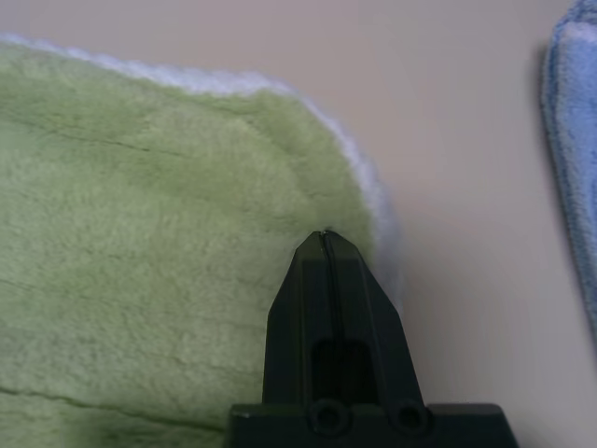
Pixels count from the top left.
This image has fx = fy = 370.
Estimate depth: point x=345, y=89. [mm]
179 mm

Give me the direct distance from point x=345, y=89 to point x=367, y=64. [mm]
19 mm

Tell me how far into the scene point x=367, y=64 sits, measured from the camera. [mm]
184 mm

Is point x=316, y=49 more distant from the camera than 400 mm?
no

